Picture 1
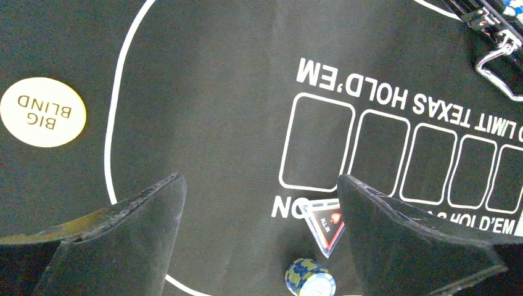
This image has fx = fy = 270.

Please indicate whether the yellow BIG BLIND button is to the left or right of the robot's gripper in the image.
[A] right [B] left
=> B
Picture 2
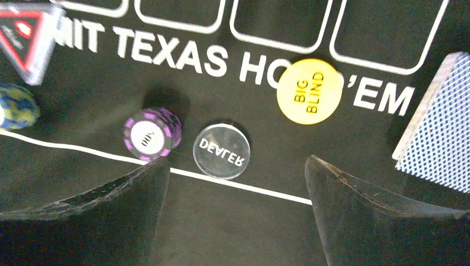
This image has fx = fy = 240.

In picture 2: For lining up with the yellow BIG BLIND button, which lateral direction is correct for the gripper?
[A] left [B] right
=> B
